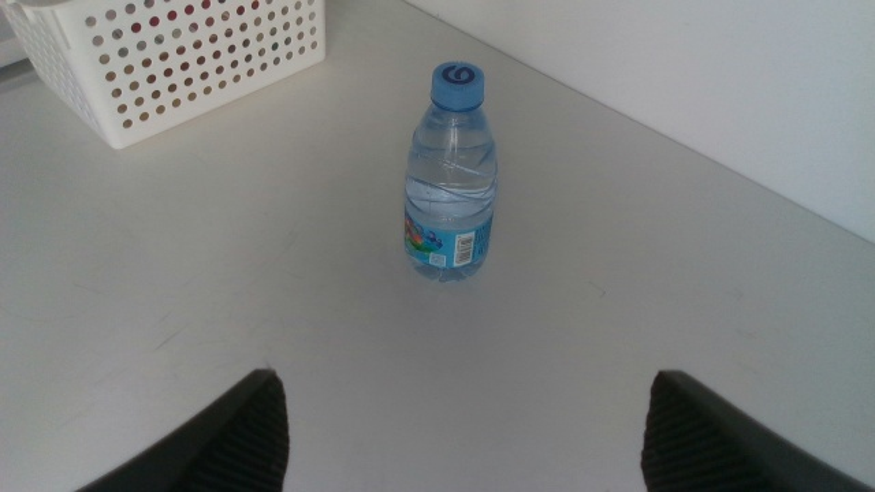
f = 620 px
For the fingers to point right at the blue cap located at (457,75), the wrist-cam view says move up.
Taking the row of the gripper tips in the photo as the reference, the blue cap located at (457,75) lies above it.
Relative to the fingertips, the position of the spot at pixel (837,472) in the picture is lower.
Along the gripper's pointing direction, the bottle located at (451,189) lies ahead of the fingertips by 289 millimeters.
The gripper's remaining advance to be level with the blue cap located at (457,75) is 289 millimeters.
